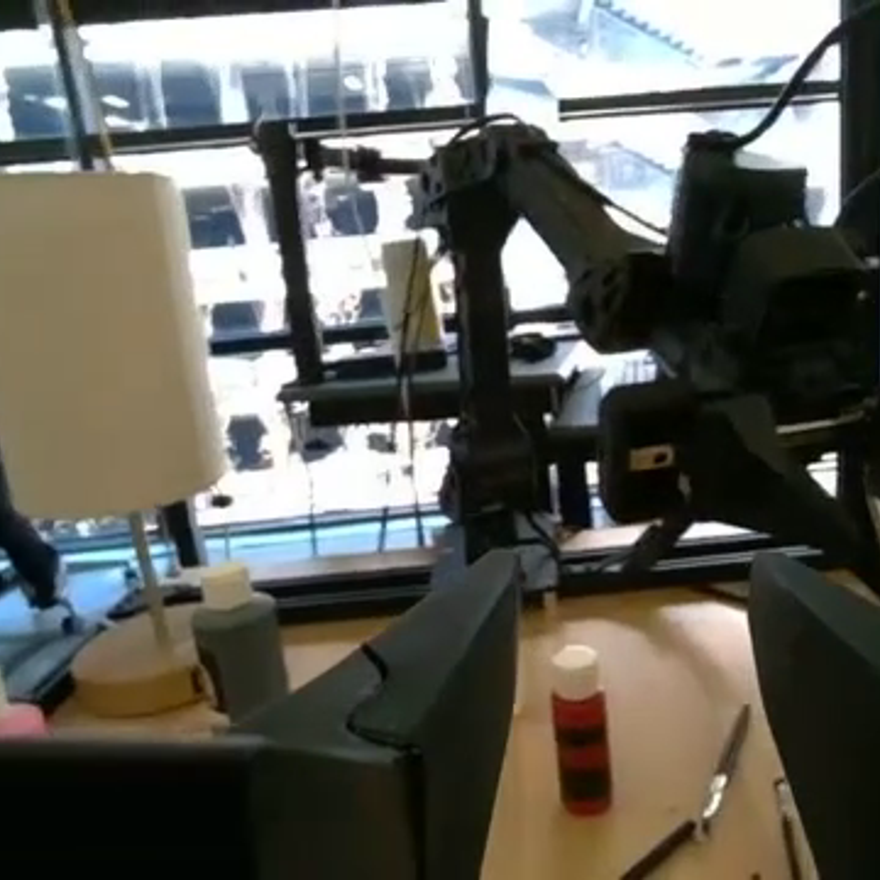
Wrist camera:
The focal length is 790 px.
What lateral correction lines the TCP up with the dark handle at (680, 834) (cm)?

I'd say 5.8 centimeters right.

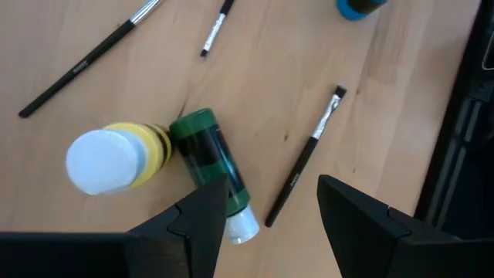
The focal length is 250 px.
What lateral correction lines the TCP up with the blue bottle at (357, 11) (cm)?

I'd say 7.7 centimeters right.

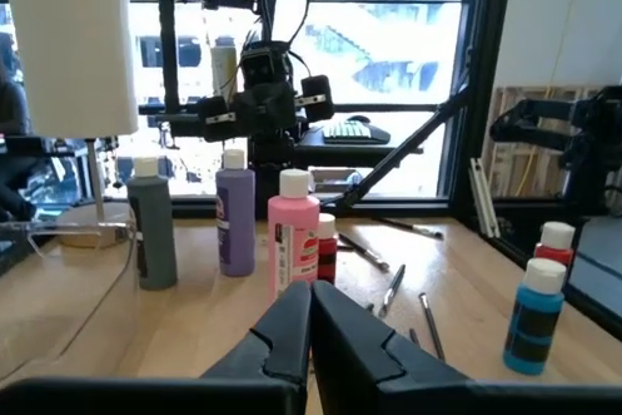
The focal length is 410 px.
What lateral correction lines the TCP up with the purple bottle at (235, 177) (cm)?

I'd say 5.2 centimeters left.

